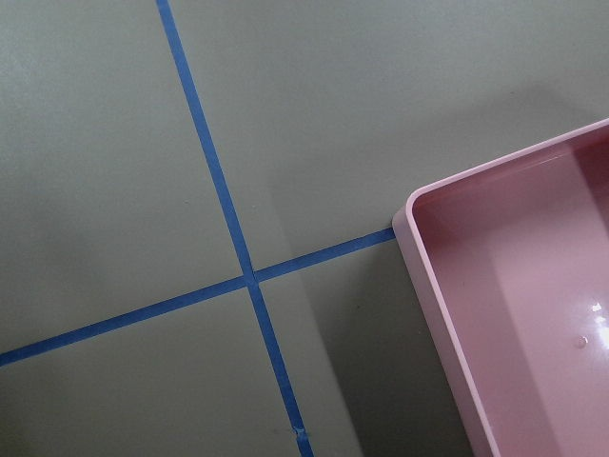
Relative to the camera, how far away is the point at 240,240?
37.8cm

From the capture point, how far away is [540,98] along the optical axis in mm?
378

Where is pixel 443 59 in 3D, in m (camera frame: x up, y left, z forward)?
(0.147, -0.119, 0.380)

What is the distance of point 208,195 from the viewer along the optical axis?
37.9cm

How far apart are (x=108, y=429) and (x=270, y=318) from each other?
6.59 inches

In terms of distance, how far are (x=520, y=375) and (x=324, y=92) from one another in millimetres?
290

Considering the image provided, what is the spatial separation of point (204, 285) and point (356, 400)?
16.1cm

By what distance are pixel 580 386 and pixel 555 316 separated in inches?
2.44

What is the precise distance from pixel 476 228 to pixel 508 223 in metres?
0.028

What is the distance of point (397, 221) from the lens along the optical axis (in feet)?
1.130

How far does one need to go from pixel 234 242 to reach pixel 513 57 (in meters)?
0.287

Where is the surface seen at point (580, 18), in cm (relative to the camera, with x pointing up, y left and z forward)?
(18.4, -23.8, 38.0)

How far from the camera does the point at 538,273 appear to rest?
1.222 feet

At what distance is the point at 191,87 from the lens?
38.1cm

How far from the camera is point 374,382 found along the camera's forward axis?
0.374 metres

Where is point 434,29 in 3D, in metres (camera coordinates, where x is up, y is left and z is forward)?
(0.174, -0.111, 0.381)

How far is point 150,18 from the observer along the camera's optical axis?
0.383 meters

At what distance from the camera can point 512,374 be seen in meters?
0.370
